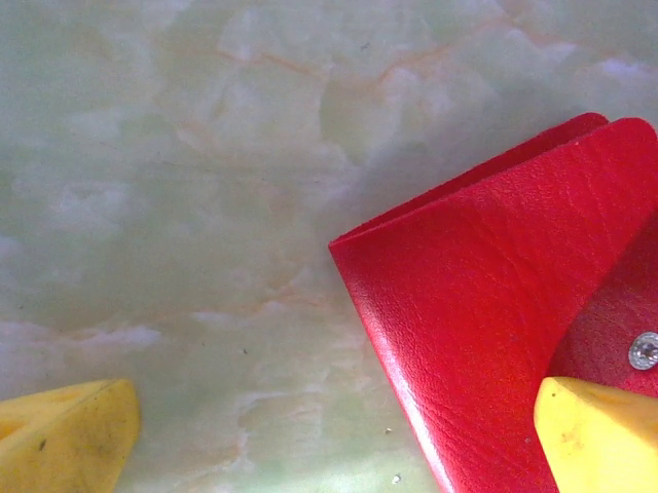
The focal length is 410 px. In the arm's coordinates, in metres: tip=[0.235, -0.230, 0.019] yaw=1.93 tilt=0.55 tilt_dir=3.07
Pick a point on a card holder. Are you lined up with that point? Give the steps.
Card holder: at (508, 277)
Spot straight below the gripper: (326, 363)
Offset right in the image ≈ 0.036 m
Offset up in the image ≈ 0.023 m
Image right, in the arm's axes = (cos(yaw), sin(yaw)) = (cos(1.93), sin(1.93)) = (-0.352, 0.936)
Image up, in the arm's axes = (-sin(yaw), cos(yaw)) = (-0.936, -0.352)
Move = offset right * image right + offset up * image up = 0.036 * (-0.352, 0.936) + 0.023 * (-0.936, -0.352) = (-0.034, 0.026) m
Goal = tip + move = (0.235, -0.230) + (-0.034, 0.026) = (0.201, -0.204) m
Length of the move = sqrt((-0.034)^2 + 0.026^2) = 0.043 m
Lined up (within 0.02 m)? 0.043 >= 0.02, so no
